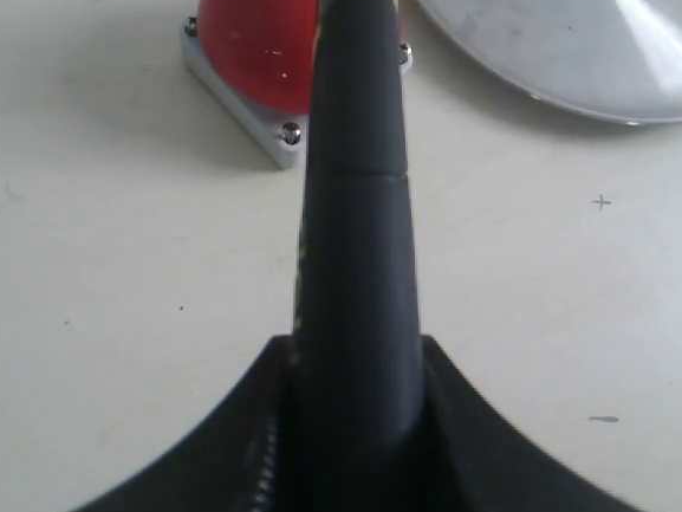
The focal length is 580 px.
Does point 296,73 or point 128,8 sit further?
point 128,8

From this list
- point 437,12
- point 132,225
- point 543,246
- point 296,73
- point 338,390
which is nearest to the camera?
point 338,390

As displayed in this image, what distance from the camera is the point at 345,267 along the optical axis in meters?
0.10

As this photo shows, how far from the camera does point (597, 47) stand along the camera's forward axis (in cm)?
32.9

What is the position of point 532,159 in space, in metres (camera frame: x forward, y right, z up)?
(0.306, 0.102, 0.052)

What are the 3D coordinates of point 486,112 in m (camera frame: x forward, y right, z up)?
(0.311, 0.079, 0.078)

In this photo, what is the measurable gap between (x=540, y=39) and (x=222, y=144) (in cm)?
19.0

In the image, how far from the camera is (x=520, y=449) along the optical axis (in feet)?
0.24

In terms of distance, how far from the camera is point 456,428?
3.09 inches

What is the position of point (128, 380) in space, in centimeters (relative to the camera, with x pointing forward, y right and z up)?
(25.1, -8.9, -5.2)

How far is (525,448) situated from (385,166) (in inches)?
2.10

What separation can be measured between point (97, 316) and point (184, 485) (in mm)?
208

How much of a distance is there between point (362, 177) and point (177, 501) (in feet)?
0.20

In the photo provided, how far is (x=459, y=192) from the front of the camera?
0.29m

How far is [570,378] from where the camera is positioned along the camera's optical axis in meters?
0.28

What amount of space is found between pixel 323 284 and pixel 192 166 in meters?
0.20

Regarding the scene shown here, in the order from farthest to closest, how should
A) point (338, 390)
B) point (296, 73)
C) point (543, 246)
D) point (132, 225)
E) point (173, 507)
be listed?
point (543, 246) → point (132, 225) → point (296, 73) → point (338, 390) → point (173, 507)

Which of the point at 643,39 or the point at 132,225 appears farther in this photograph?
the point at 643,39

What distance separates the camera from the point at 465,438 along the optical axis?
76mm

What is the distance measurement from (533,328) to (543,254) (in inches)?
1.49

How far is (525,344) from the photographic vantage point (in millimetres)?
277

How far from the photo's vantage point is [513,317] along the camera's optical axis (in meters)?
0.28

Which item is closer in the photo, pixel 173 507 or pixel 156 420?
pixel 173 507
